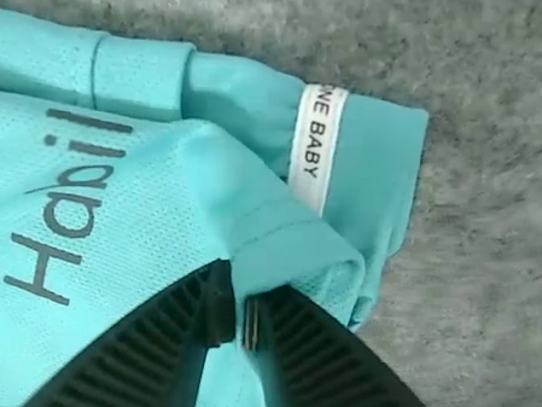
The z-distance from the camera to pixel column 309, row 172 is 13 centimeters.
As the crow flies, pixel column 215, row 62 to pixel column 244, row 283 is 5 centimeters.
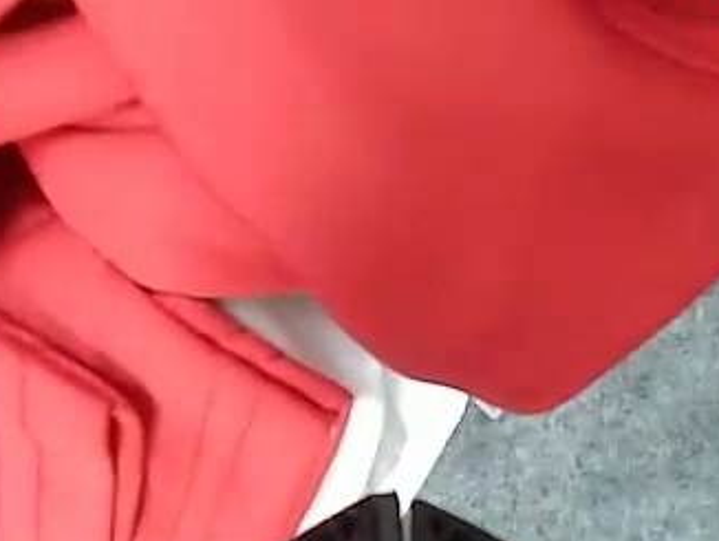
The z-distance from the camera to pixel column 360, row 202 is 11 centimeters.
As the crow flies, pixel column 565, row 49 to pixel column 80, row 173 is 6 centimeters.
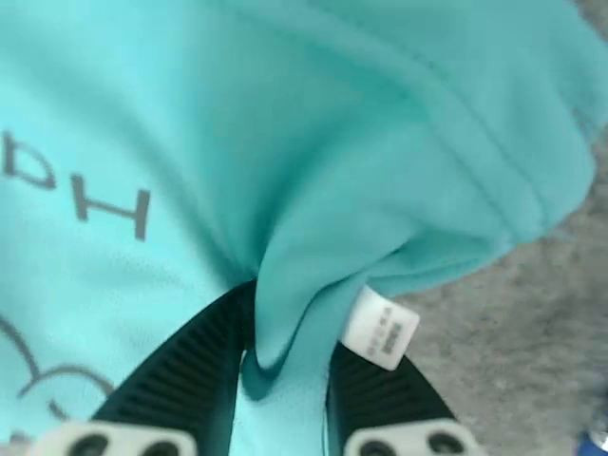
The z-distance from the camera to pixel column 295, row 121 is 10 centimeters.
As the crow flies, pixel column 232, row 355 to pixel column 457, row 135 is 7 centimeters.
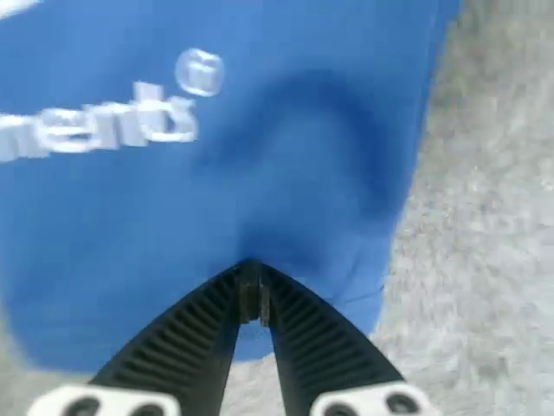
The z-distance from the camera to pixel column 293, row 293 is 12 centimeters.
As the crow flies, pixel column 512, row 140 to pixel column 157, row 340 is 14 centimeters.
